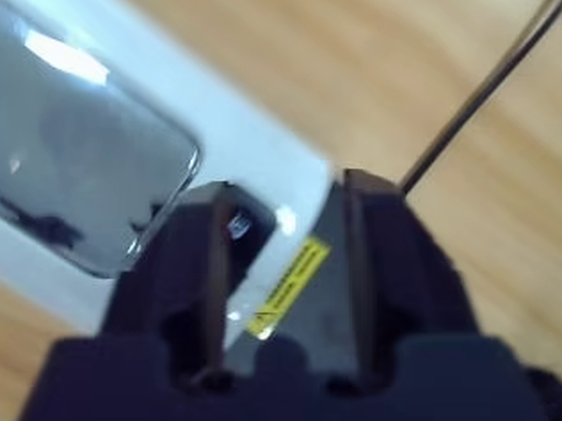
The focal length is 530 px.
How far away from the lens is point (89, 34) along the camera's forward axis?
0.152 m

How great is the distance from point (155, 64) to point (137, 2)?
0.758 feet

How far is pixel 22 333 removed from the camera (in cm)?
35.3

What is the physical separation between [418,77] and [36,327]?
326 mm

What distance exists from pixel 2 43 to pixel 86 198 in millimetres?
47

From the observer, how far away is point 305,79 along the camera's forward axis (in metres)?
0.384

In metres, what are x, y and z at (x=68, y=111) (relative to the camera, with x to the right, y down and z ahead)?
(-0.059, -0.028, 0.147)

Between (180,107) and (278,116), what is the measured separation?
22.9 cm

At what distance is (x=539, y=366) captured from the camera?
0.424 metres

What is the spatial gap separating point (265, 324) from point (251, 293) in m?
0.059

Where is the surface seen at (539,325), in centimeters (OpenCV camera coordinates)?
(20.8, 9.3, 42.4)

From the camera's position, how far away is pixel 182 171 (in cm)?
15.3

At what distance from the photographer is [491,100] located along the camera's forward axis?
409 mm

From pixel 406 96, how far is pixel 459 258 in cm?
13.1

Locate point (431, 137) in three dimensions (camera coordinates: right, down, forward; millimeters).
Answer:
(114, -55, 401)

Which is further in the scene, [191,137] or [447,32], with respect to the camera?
[447,32]

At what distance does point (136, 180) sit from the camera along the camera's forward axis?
15.1 cm

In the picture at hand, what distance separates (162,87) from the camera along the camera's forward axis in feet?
0.516

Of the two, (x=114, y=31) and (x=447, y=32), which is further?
(x=447, y=32)

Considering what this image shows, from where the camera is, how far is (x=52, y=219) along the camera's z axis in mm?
150
